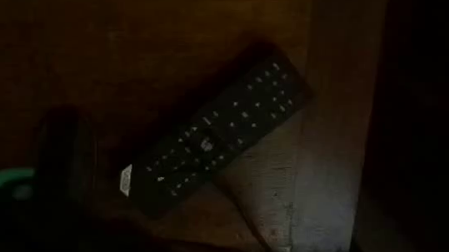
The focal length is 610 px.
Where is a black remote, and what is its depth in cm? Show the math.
Position in the image: (262, 97)
Edge pixels: (131, 200), (296, 69)
Size in the image = sqrt((296 - 131)**2 + (200 - 69)**2) = 211 px
Real size ~ 16.1 cm
Depth = focal length * real size / size in the image = 610 * 16.1 / 211 = 46.5 cm
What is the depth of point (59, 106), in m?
0.458
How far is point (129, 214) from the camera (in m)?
0.505
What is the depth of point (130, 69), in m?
0.454
